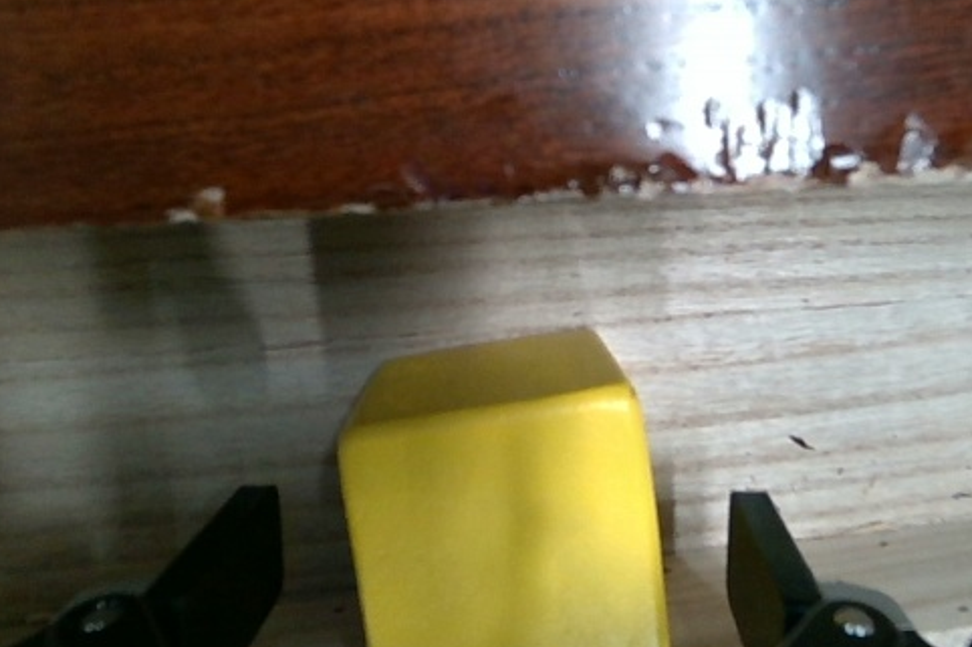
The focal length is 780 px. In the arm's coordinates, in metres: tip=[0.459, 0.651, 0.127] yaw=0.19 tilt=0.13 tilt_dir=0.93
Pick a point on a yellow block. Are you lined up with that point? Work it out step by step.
Yellow block: pixel (499, 476)
Going straight down, the gripper lands at: (512, 512)
Gap right in the picture ≈ -0.004 m
Gap up in the picture ≈ 0.022 m
Picture right, in the arm's axes = (cos(yaw), sin(yaw)) = (cos(0.19), sin(0.19)) = (0.982, 0.189)
Picture up, in the arm's axes = (-sin(yaw), cos(yaw)) = (-0.189, 0.982)
Move = gap right × picture right + gap up × picture up = -0.004 × (0.982, 0.189) + 0.022 × (-0.189, 0.982) = (-0.008, 0.021) m
New position = tip + move = (0.459, 0.651) + (-0.008, 0.021) = (0.451, 0.672) m
Distance to move = √((-0.008)² + 0.021²) = 0.022 m
Lined up (within 0.02 m)? 0.022 ≥ 0.02, so no
